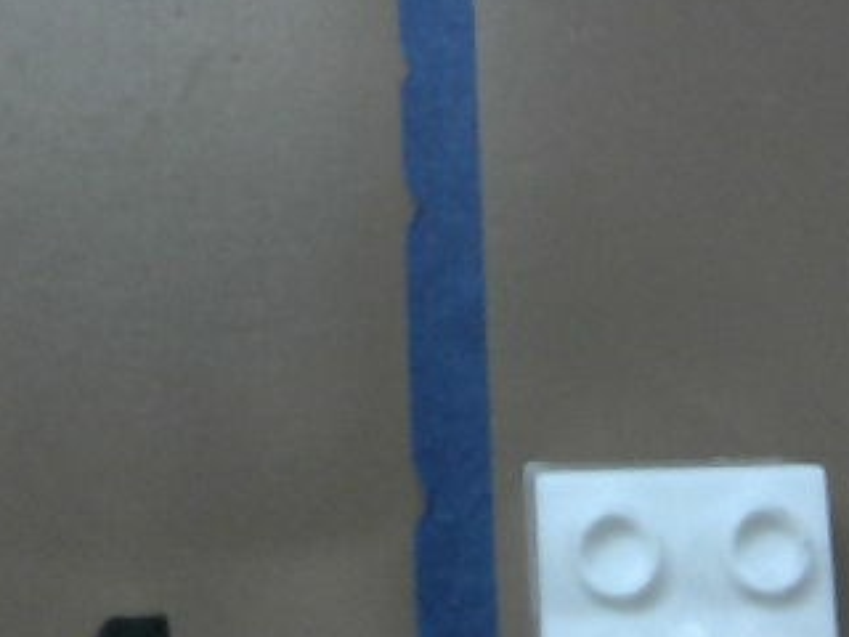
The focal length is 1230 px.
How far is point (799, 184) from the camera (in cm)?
15.9
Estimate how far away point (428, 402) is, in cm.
15.6
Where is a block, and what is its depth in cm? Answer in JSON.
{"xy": [683, 579], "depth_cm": 13.6}
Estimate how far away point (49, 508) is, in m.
0.15
